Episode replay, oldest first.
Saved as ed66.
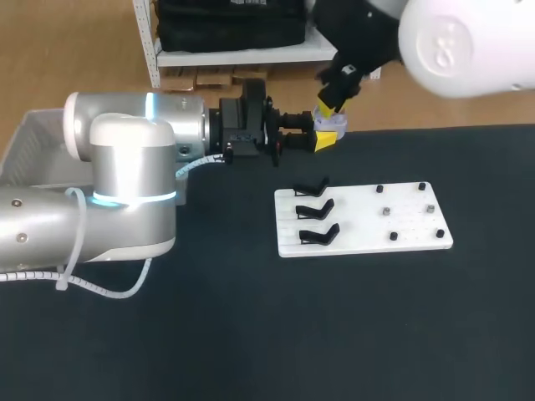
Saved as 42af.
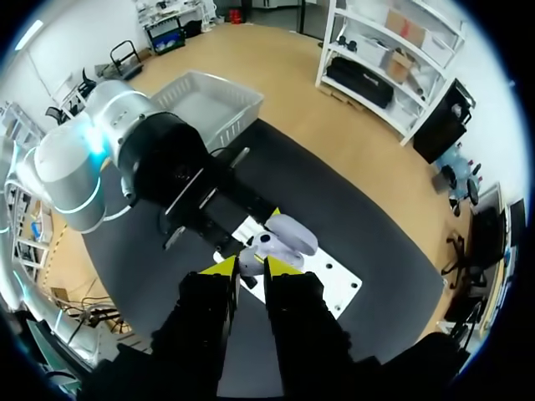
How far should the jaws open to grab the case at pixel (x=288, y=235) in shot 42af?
0.020 m wide.
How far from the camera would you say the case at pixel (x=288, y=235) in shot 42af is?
Maybe 0.136 m.
